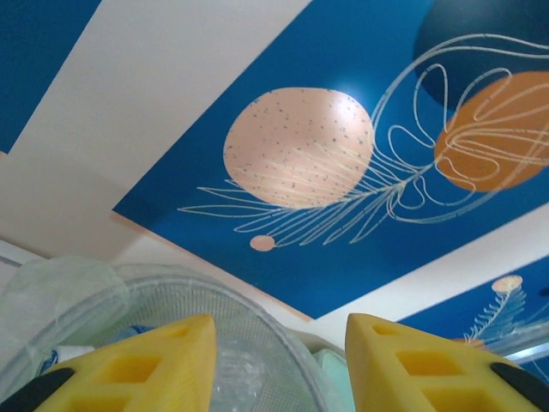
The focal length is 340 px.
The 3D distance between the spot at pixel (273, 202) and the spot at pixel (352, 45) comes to 8.1 inches.
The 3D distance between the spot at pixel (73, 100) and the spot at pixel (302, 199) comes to 10.9 inches.
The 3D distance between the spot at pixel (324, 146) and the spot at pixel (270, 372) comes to 9.5 inches.
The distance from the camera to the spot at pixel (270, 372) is 12.1 inches.
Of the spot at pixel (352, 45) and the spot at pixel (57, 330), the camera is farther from the spot at pixel (352, 45).
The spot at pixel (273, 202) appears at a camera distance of 17.3 inches.
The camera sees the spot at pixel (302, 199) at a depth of 17.2 inches.
